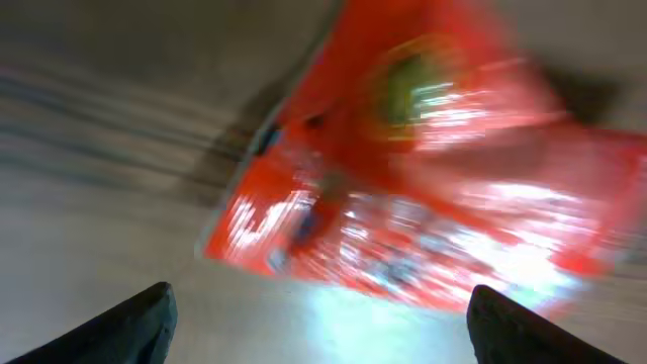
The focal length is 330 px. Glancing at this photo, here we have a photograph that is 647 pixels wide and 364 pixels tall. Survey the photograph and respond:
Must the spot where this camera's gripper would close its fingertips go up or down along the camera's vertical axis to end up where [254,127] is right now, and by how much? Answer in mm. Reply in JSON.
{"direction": "up", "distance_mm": 55}

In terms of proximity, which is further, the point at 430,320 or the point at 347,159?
the point at 430,320

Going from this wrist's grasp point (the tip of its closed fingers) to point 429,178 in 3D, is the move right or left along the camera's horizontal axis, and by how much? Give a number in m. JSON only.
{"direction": "right", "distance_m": 0.046}

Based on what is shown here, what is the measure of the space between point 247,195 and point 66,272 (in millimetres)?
76

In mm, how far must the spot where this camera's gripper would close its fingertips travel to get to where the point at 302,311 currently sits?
66

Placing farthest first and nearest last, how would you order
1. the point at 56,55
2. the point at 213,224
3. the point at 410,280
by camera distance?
the point at 410,280, the point at 213,224, the point at 56,55

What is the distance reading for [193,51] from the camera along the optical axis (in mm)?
111

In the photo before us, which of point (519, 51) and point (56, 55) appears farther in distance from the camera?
point (519, 51)

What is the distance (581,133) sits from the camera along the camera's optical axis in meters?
0.15

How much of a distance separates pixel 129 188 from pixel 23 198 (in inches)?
1.38

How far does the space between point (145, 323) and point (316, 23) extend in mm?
106

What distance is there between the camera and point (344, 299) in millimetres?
157

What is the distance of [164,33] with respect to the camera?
0.355 ft

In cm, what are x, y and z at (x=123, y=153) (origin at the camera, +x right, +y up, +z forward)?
(-7.1, 1.0, 11.7)

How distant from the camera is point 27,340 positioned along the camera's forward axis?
0.432ft

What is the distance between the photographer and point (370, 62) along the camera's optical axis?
0.12 metres

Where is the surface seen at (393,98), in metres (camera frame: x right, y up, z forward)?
(0.028, 0.031, 0.125)

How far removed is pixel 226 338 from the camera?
15.1 cm

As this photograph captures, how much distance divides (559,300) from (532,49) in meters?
0.14

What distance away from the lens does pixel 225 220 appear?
0.13 metres

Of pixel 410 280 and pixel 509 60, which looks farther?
pixel 410 280

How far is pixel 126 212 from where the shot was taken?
0.406 feet

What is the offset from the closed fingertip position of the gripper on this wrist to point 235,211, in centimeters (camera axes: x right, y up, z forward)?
(-3.4, 2.2, 3.7)

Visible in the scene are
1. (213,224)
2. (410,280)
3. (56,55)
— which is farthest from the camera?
(410,280)

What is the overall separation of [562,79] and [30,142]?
210 mm

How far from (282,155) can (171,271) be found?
0.221ft

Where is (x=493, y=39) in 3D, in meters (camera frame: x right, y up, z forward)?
(0.069, 0.056, 0.130)
